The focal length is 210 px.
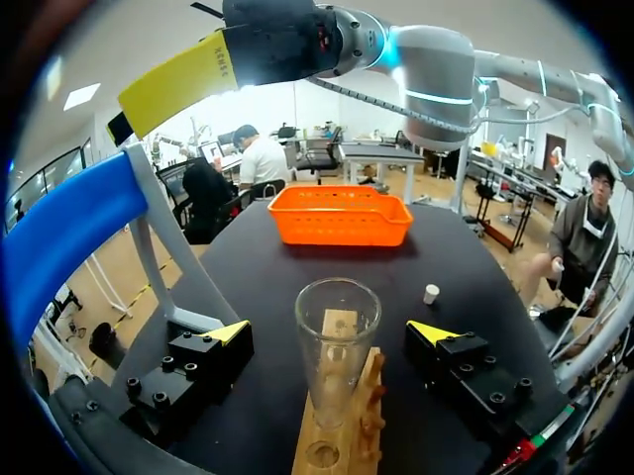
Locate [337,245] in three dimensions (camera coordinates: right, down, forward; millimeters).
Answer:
(22, -3, 444)

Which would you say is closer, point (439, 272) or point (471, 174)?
point (439, 272)

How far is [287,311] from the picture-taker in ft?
1.015

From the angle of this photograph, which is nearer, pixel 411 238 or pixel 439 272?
pixel 439 272

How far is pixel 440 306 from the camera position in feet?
0.966

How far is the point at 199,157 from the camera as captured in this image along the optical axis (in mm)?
858

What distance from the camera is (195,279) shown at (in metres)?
0.193

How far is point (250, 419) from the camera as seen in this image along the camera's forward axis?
0.167 meters

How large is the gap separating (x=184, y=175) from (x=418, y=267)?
1179 mm

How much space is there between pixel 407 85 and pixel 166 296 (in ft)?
1.448

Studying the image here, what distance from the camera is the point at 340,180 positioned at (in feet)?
11.040

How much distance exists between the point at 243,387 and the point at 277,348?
0.074m

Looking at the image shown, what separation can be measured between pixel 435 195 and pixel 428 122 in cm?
332.4

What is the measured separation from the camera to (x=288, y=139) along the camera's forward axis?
2614 millimetres

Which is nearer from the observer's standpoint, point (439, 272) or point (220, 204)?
point (439, 272)

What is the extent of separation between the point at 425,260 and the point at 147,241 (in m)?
0.466

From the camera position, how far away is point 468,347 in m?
0.063

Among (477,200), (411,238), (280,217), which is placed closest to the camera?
(280,217)

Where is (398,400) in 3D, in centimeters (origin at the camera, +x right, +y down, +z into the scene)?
(8.2, 17.6, 18.5)

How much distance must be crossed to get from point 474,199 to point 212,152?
3840mm

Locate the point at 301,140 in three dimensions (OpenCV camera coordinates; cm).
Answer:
(-46.0, -196.3, 346.8)

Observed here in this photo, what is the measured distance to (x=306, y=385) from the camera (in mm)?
211

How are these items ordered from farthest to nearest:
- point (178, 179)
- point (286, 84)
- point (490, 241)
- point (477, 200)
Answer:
point (286, 84), point (477, 200), point (490, 241), point (178, 179)
